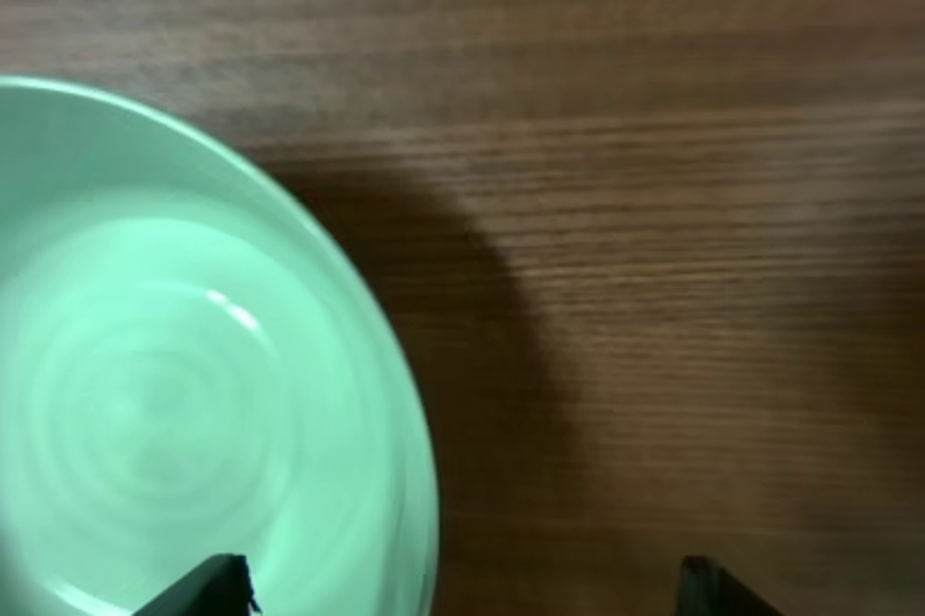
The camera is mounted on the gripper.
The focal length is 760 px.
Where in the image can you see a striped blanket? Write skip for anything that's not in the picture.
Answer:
skip
Point to the mint green bowl. Write skip for anything that's not in the picture.
Answer:
column 70, row 394
